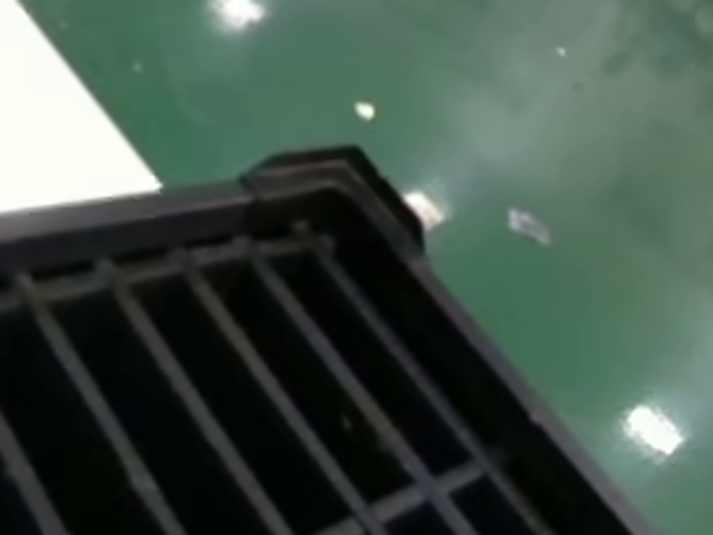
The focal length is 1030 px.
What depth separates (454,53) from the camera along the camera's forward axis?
305.6cm

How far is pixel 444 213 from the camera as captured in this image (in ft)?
7.80

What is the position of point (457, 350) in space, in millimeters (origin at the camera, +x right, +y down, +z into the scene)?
(48, 38, 498)

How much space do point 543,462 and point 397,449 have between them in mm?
70

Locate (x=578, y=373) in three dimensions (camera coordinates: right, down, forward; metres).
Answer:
(0.470, 0.221, 2.220)

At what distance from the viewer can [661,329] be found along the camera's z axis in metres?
2.53

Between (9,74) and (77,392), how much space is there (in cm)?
38.6

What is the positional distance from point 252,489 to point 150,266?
0.11 metres

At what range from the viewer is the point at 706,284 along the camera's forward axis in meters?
2.84

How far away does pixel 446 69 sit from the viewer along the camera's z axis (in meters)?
2.96

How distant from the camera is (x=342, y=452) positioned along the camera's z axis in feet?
1.53

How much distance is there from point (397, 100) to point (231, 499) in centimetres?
230.1

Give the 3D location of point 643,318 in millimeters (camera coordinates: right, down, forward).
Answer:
(699, 121, 2527)

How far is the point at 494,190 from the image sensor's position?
101.72 inches

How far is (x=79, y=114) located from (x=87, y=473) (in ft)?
1.27

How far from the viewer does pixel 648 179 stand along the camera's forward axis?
3158 millimetres

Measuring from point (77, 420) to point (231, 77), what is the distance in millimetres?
1984

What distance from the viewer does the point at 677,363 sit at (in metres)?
2.47

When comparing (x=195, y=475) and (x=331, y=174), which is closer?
(x=195, y=475)
